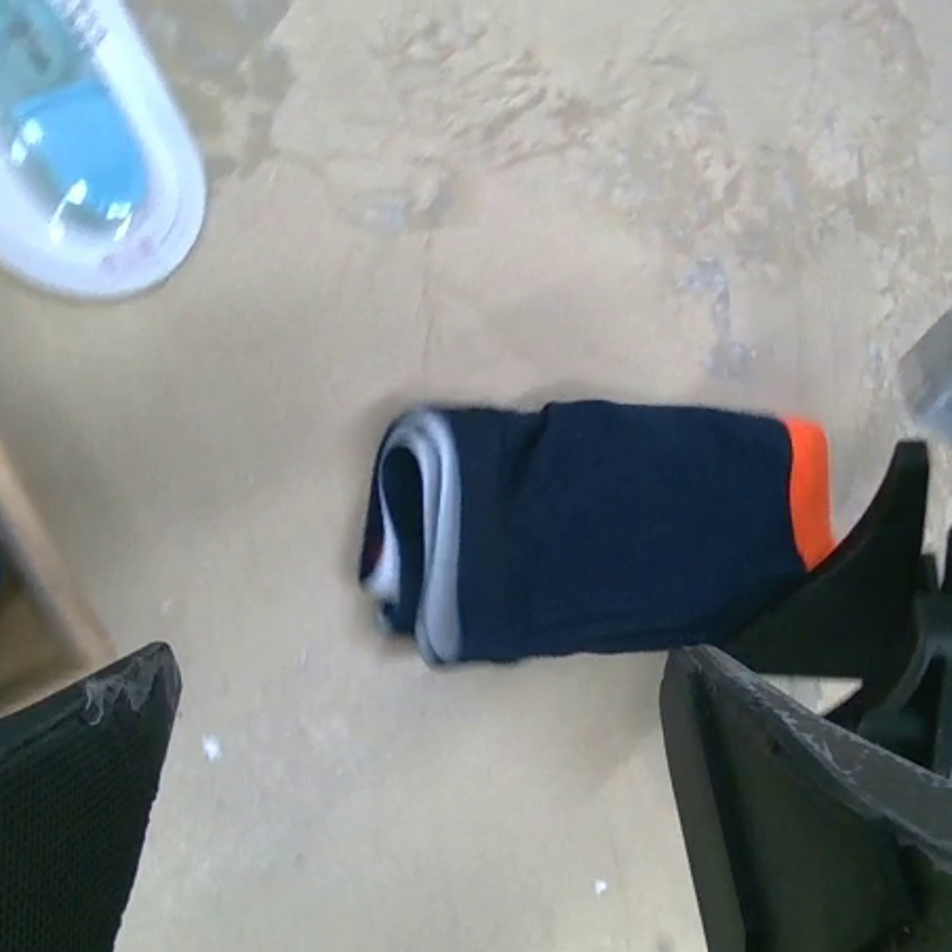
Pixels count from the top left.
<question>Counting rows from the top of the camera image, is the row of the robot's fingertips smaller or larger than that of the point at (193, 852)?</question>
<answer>smaller</answer>
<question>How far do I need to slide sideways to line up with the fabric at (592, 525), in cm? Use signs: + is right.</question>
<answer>4.7</answer>
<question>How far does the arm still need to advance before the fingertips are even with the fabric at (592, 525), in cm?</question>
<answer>13.6</answer>
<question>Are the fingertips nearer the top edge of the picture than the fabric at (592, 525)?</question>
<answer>no</answer>
